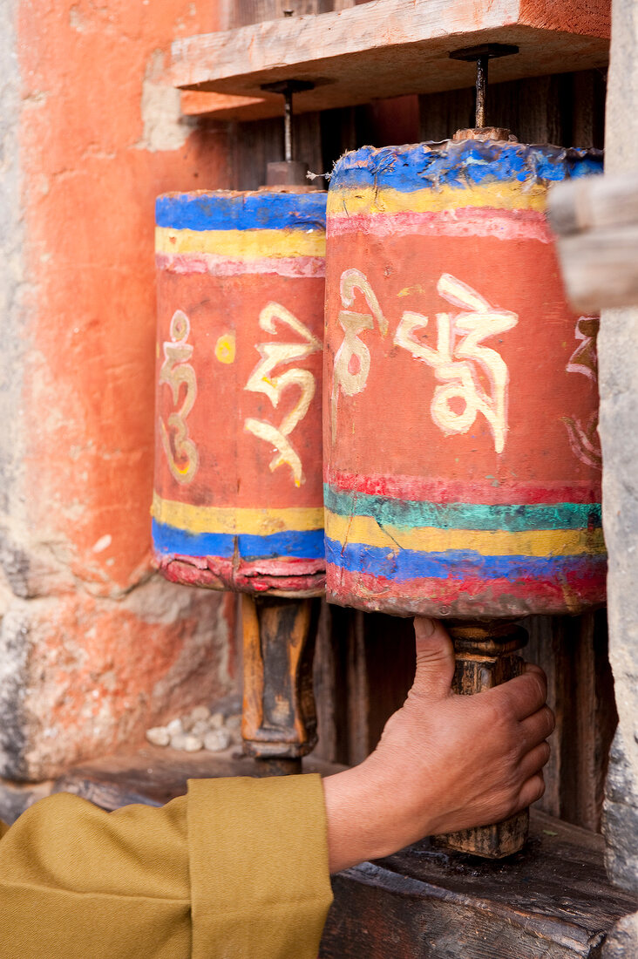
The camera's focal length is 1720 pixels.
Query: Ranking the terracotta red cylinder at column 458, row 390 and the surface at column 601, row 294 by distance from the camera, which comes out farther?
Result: The terracotta red cylinder at column 458, row 390.
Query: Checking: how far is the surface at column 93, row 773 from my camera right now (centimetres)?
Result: 141.2 centimeters.
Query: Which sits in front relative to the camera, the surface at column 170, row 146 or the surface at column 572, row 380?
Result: The surface at column 572, row 380.
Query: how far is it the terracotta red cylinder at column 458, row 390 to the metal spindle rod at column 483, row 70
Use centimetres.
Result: 23.5 centimeters.
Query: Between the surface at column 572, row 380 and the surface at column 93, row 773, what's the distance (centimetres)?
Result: 58.6 centimeters.
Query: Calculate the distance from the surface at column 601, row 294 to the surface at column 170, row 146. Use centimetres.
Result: 80.3 centimeters.
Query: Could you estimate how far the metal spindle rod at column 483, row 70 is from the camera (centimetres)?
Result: 112.9 centimeters.
